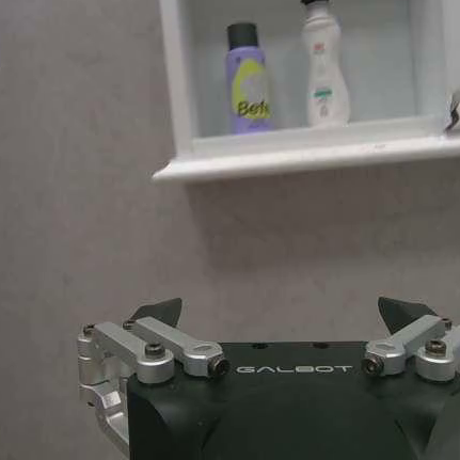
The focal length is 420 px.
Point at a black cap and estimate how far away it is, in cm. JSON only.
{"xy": [241, 32], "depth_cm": 44.5}
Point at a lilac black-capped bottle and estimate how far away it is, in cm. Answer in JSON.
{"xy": [247, 70], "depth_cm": 44.2}
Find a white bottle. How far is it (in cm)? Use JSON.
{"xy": [329, 96], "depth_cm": 44.8}
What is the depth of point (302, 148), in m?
0.416
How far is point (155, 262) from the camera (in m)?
0.542
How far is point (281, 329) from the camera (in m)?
0.541
